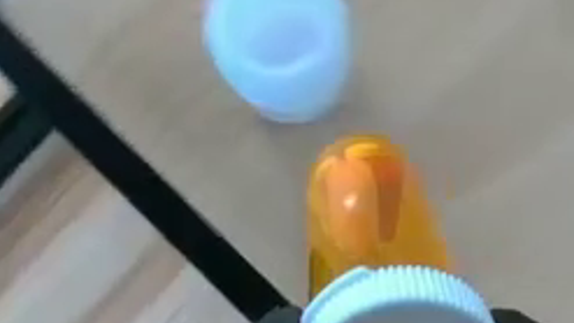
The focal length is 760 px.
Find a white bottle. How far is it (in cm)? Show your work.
Location: (277, 31)
Edge pixels: (203, 37), (349, 37)
Size in pixels = 349 - 203 = 146 px
Real size ≈ 3.3 cm
Depth = focal length × real size / size in pixels = 760 × 3.3 / 146 = 17.2 cm
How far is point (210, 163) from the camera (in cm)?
22.6
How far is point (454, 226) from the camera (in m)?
0.23
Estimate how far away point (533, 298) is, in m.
0.23
